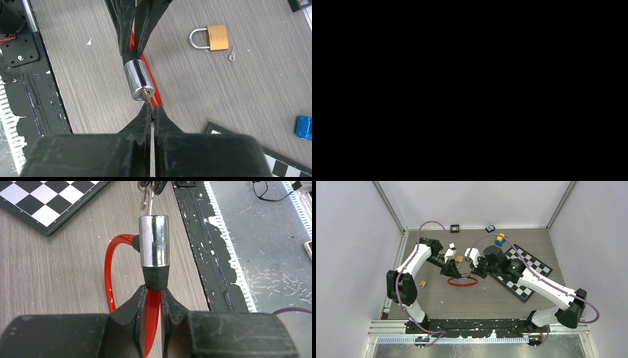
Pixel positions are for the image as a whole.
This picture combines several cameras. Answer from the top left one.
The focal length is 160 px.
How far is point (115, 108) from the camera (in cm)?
37.9
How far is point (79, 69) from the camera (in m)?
0.378
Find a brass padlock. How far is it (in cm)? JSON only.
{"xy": [215, 37], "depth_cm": 40.5}
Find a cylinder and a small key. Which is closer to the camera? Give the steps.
Cylinder: at (138, 79), depth ≈ 15.7 cm
Small key: at (232, 55), depth ≈ 42.2 cm
Depths: 15.7 < 42.2
Closer: cylinder
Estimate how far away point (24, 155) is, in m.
0.345
